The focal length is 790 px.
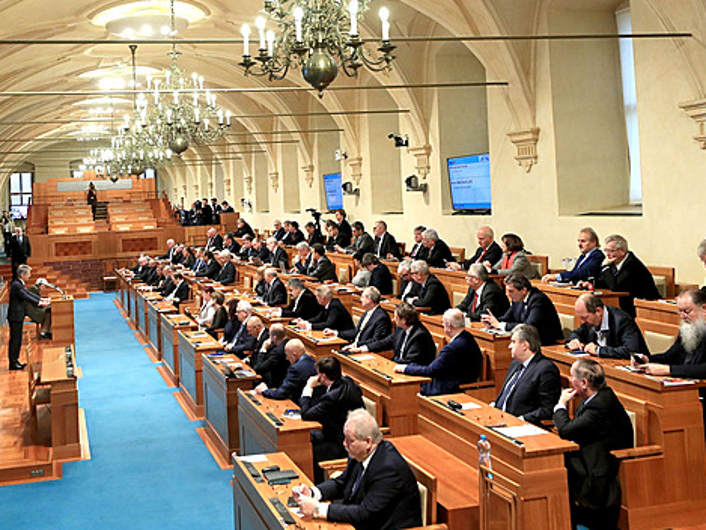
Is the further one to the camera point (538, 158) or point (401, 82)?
point (401, 82)

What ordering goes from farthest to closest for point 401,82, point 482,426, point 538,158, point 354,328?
point 401,82
point 538,158
point 354,328
point 482,426

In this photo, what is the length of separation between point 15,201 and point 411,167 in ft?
118

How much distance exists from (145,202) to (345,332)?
69.5 ft

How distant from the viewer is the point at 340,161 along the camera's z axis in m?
20.1

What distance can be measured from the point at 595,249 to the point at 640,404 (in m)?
3.45

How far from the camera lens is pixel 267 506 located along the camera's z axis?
12.9ft

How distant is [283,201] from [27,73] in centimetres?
888

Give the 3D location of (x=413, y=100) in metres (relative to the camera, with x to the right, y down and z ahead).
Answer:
(1.11, -3.04, 14.55)

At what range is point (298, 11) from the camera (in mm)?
5388

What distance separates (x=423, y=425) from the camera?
546 centimetres

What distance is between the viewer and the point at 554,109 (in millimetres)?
10864

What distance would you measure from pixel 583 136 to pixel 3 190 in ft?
130

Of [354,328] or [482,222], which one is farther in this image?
[482,222]

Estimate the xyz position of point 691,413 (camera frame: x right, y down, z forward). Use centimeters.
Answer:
(199, 87, 459)

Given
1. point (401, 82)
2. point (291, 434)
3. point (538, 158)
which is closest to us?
point (291, 434)

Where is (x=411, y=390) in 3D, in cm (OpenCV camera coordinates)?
(44, 94, 587)

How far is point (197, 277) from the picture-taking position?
53.5 ft

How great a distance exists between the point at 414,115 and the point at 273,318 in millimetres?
6379

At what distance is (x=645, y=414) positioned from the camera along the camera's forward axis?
468cm

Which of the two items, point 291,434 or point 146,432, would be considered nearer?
point 291,434

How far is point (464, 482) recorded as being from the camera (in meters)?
4.53

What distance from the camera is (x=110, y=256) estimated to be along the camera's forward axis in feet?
81.9
